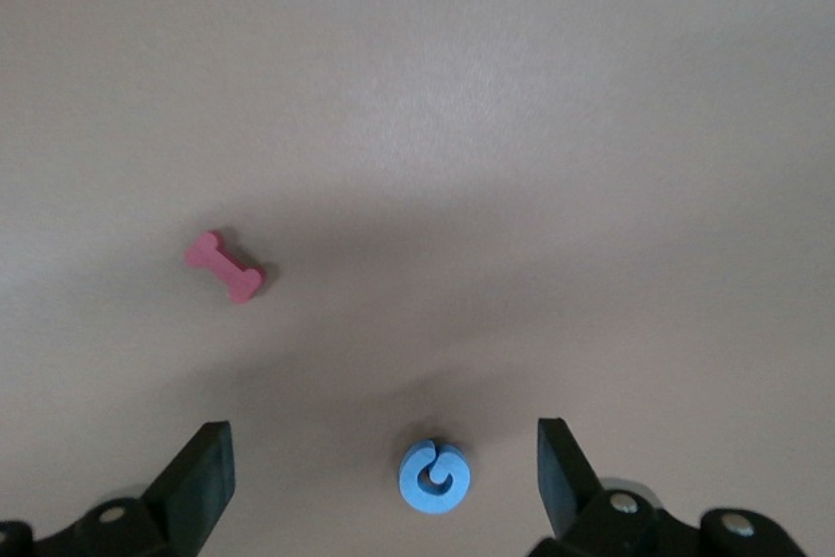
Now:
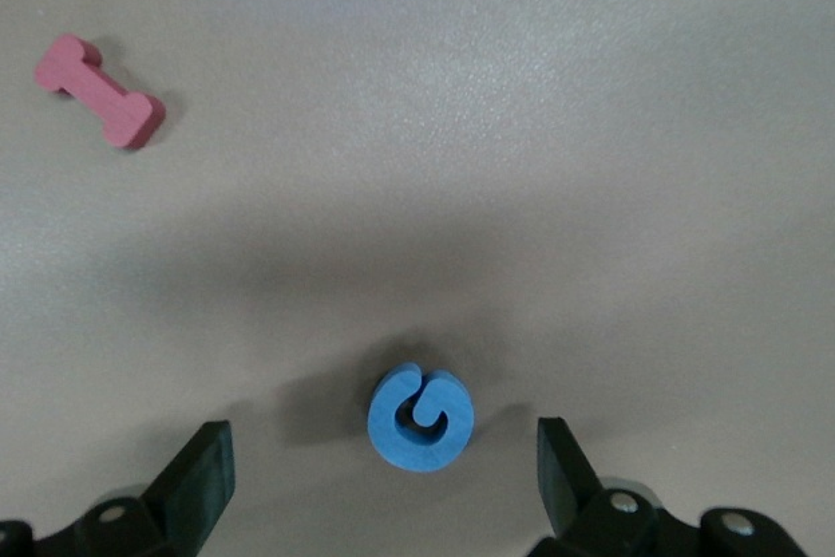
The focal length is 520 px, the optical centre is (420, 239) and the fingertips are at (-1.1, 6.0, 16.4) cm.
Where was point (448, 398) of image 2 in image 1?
[453, 465]
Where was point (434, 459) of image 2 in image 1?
[443, 505]
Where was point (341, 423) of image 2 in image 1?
[379, 480]
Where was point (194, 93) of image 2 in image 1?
[287, 261]
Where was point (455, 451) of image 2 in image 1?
[458, 498]
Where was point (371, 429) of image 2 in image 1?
[401, 485]
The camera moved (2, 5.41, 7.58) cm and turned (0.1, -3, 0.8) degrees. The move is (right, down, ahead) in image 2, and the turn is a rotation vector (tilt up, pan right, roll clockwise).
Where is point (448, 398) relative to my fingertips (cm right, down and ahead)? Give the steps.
In image 1: (453, 465)
Lens distortion: small
Without the rotation = (453, 465) rotated by (-0.1, 3, -0.8) degrees = (484, 467)
Parallax in y = 467 − 398 = 69 px
Pixels from centre = 467 − 239 = 228 px
Depth = (focal length × move down − pixels from centre × move ahead) ÷ parallax = (520 × 5.41 − 228 × 7.58) ÷ 69 = (2813.2 − 1728.24) ÷ 69 = 1084.96 ÷ 69 = 15.7 cm
Right of the camera = (x − centre x) × depth ÷ focal length = (448 − 420) × 15.7 ÷ 520 = 0.8 cm
Down from the camera = (y − centre y) × depth ÷ focal length = (398 − 239) × 15.7 ÷ 520 = 4.8 cm
Offset = (right, down, depth) − fingertips = (0.8, 4.8, 15.7) − (-1.1, 6.0, 16.4) = (1.9, -1.2, -0.7) cm
Is that point where the fingertips would close? maybe
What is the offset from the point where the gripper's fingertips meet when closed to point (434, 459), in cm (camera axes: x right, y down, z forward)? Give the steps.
In image 1: (443, 505)
Lens distortion: small
Without the rotation = (443, 505) rotated by (-0.1, 3, -0.8) degrees = (474, 507)
Parallax in y = 507 − 459 = 48 px
Pixels from centre = 507 − 239 = 268 px
Depth = (focal length × move down − pixels from centre × move ahead) ÷ parallax = (520 × 5.41 − 268 × 7.58) ÷ 48 = (2813.2 − 2031.44) ÷ 48 = 781.76 ÷ 48 = 16.3 cm
Right of the camera = (x − centre x) × depth ÷ focal length = (434 − 420) × 16.3 ÷ 520 = 0.4 cm
Down from the camera = (y − centre y) × depth ÷ focal length = (459 − 239) × 16.3 ÷ 520 = 6.9 cm
Offset = (right, down, depth) − fingertips = (0.4, 6.9, 16.3) − (-1.1, 6.0, 16.4) = (1.5, 0.9, -0.1) cm
Is that point where the fingertips would close? yes
